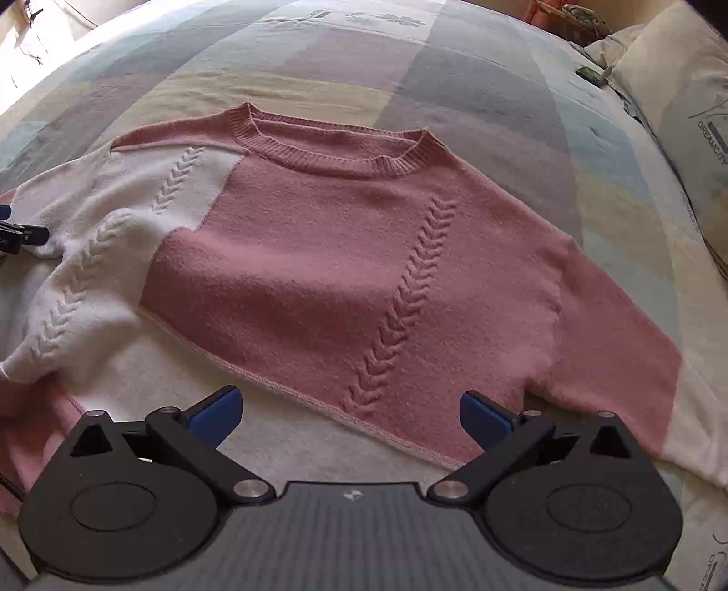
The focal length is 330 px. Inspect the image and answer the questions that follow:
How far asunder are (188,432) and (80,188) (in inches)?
13.62

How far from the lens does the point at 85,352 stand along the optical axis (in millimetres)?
180

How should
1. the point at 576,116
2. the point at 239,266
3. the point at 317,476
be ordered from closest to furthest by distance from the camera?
1. the point at 317,476
2. the point at 239,266
3. the point at 576,116

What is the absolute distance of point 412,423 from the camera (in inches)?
7.55

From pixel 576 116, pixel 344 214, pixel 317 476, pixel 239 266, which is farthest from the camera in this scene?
pixel 576 116

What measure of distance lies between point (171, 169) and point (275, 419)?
0.252 m

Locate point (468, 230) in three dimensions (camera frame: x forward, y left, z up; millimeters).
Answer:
(258, -94, 67)

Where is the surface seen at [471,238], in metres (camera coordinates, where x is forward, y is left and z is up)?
(0.254, -0.094, 0.059)

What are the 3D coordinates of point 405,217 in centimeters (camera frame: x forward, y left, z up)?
(25.9, -4.2, 7.5)

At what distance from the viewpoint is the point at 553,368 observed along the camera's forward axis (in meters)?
0.204

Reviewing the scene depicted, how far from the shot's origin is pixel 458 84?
1.237 feet

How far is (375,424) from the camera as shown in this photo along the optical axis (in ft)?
0.627

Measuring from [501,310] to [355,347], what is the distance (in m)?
0.108

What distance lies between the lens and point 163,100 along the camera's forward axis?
0.330m

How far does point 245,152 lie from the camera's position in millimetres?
285

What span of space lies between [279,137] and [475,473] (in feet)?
1.088

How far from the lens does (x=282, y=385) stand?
0.651 feet

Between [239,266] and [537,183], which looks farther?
[537,183]

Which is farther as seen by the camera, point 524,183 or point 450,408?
point 524,183

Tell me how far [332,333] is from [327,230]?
0.087 meters

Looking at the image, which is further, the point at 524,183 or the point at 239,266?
the point at 524,183

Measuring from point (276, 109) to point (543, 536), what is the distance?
40.1cm

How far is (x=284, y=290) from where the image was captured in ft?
0.687
